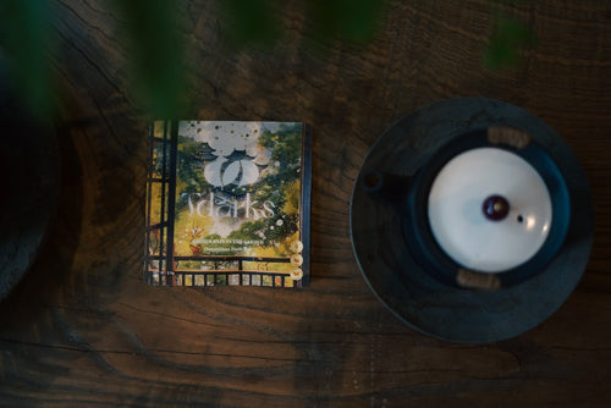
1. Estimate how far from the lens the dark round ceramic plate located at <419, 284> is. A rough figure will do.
18in from the camera.
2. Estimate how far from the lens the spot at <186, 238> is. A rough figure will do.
19in from the camera.
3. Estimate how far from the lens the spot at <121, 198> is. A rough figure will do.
20in from the camera.
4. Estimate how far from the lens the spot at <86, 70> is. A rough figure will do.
20in from the camera.
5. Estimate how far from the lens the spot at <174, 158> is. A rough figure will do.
20in from the camera.
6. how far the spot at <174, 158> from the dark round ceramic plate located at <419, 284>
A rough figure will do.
approx 8in
